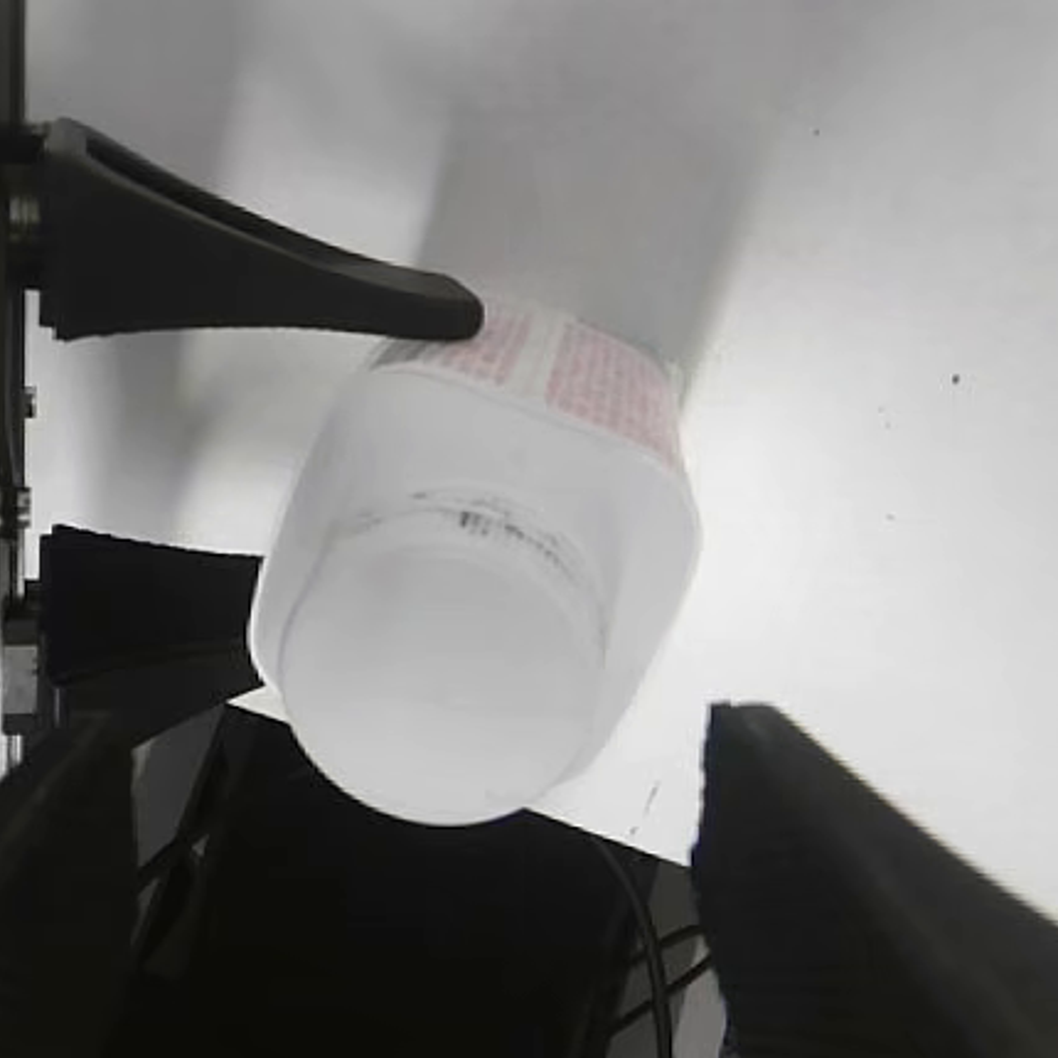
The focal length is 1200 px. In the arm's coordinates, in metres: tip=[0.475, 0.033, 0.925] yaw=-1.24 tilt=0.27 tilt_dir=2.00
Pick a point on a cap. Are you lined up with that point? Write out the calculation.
Cap: pixel (463, 668)
Spot straight below the gripper: (469, 678)
Offset right in the image ~ -0.001 m
Offset up in the image ~ 0.000 m
Image right, in the arm's axes = (cos(yaw), sin(yaw)) = (cos(-1.24), sin(-1.24)) = (0.325, -0.946)
Image up, in the arm's axes = (-sin(yaw), cos(yaw)) = (0.946, 0.325)
Move = offset right * image right + offset up * image up = -0.001 * (0.325, -0.946) + 0.000 * (0.946, 0.325) = (0.000, 0.001) m
Target = tip + move = (0.475, 0.033) + (0.000, 0.001) = (0.475, 0.034) m
Distance to move = sqrt(0.000**2 + 0.001**2) = 0.001 m
Lined up (within 0.02 m)? 0.001 < 0.02, so yes
